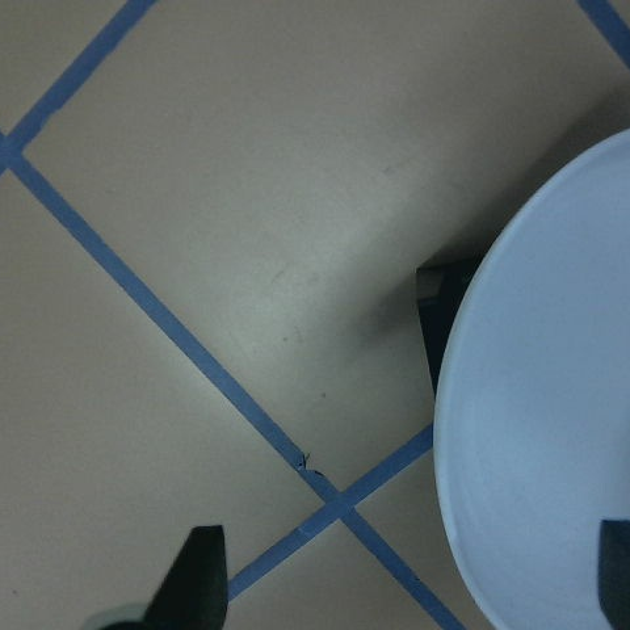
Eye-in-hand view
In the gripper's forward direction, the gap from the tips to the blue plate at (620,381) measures 10 centimeters.
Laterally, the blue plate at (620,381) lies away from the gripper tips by 10 centimeters to the right.
